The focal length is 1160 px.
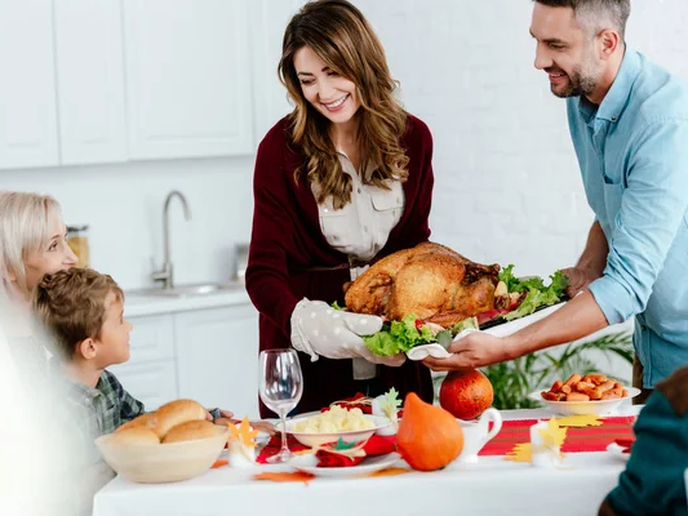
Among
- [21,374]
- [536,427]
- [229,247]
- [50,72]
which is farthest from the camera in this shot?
[229,247]

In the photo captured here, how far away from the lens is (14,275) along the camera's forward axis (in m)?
2.94

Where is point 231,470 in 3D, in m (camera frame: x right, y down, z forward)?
(-0.22, 0.42, 2.30)

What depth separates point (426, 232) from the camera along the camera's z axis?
3.15 m

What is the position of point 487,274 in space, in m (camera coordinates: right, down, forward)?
(0.33, 0.04, 2.70)

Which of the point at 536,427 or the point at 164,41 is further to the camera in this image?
the point at 164,41

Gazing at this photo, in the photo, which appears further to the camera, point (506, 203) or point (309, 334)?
point (506, 203)

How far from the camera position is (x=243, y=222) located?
19.5ft

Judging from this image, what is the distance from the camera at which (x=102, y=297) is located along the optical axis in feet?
8.68

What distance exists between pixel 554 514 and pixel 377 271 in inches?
30.1

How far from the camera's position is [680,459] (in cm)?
170

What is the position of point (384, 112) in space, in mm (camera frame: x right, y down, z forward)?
(103, -375, 3009)

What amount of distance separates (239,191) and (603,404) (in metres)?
3.58

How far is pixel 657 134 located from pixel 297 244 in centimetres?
97

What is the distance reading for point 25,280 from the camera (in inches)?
116

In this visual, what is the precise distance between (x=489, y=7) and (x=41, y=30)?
192 cm

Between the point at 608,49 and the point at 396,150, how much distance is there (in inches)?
23.4

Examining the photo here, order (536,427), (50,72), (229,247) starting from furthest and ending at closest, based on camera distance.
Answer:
(229,247), (50,72), (536,427)

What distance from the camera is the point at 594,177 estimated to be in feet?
9.96

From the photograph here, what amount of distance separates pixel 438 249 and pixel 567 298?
34 cm

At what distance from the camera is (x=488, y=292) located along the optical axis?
264 centimetres

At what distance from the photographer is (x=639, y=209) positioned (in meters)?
2.64

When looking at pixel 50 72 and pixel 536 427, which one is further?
pixel 50 72
